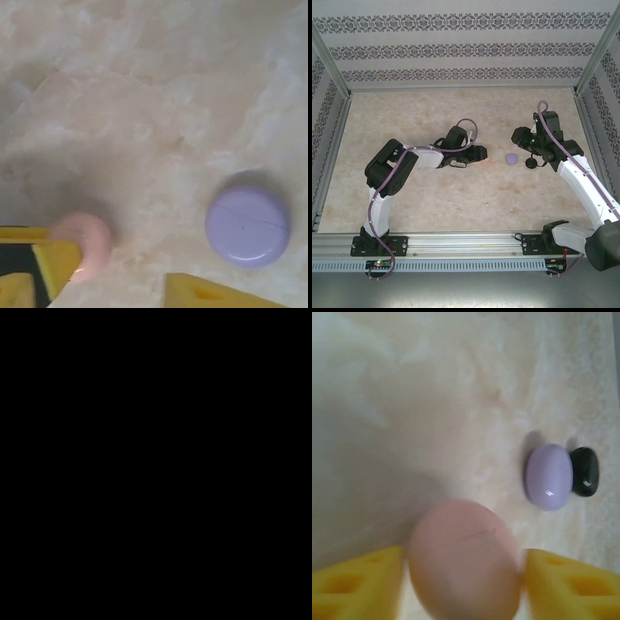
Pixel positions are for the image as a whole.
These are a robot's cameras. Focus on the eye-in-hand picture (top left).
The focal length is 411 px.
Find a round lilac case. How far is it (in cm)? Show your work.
Location: (248, 223)
Endpoints: (205, 225), (289, 225)
Span in pixels = 289 - 205 = 84 px
True span ≈ 4.8 cm
Depth = focal length × true span / span in pixels = 411 × 4.8 / 84 = 23.5 cm
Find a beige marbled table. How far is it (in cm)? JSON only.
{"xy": [178, 41], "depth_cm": 30.6}
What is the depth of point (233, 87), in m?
0.28
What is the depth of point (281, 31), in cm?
27.1
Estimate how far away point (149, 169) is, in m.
0.30
